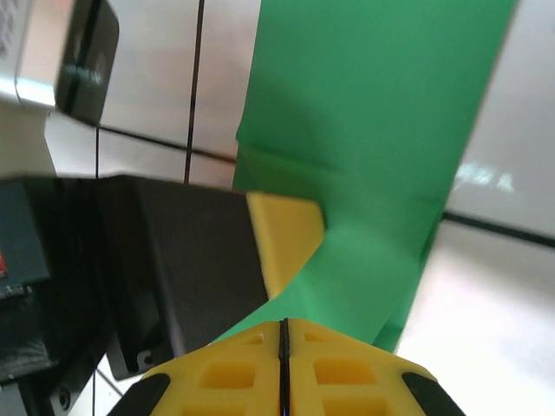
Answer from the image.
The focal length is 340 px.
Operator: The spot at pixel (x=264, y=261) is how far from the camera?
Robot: 10.9 centimeters.
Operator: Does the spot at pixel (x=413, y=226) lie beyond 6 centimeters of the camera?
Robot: Yes.
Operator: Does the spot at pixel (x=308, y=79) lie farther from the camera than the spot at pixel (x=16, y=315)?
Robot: Yes.
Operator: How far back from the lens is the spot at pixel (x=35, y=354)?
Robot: 7.6 centimeters.
